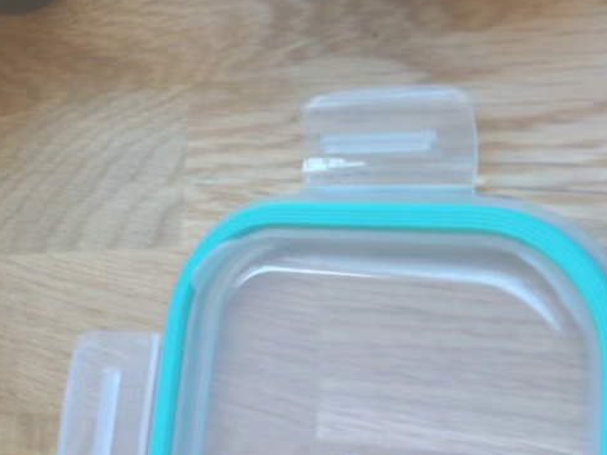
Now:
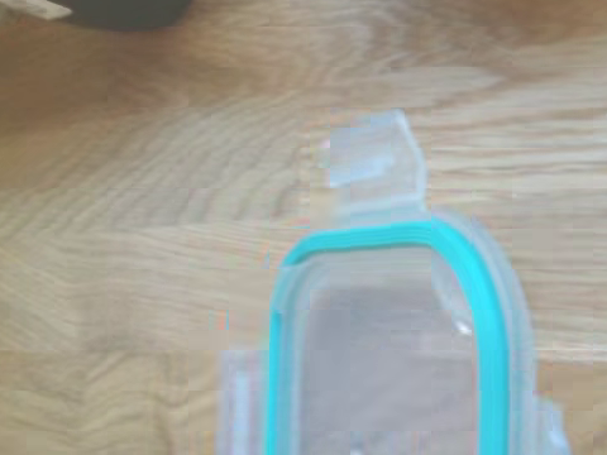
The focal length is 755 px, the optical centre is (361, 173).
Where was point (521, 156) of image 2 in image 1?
[442, 176]
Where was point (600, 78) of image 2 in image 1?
[541, 77]
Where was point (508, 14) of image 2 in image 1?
out of view
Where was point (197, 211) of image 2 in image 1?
[69, 234]
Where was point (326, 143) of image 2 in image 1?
[216, 152]
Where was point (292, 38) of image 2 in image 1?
[180, 21]
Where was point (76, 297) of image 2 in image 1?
out of view
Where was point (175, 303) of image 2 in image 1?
[41, 346]
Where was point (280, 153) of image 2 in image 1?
[162, 164]
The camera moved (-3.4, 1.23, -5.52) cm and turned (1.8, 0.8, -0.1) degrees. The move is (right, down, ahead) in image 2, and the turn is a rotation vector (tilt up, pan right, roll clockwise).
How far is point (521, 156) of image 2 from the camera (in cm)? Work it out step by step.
Match in image 1: (442, 176)
Lens distortion: small
Without the rotation = (442, 176) rotated by (-1.8, -0.8, 0.1) degrees = (431, 200)
Disparity in x = 431 - 521 = -90 px
Pixels from centre = 431 - 361 = 70 px
Depth = (focal length × move right - pixels from centre × move ahead) / disparity = (755 × (-3.4) - 70 × (-5.52)) / (-90) = (-2567 - (-386.4)) / (-90) = -2180.6 / (-90) = 24.2 cm
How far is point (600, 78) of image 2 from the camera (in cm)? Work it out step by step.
Match in image 1: (541, 77)
Lens distortion: small
Without the rotation = (541, 77) rotated by (-1.8, -0.8, 0.1) degrees = (529, 102)
Disparity in x = 529 - 600 = -71 px
Pixels from centre = 529 - 361 = 168 px
Depth = (focal length × move right - pixels from centre × move ahead) / disparity = (755 × (-3.4) - 168 × (-5.52)) / (-71) = (-2567 - (-927.36)) / (-71) = -1639.64 / (-71) = 23.1 cm
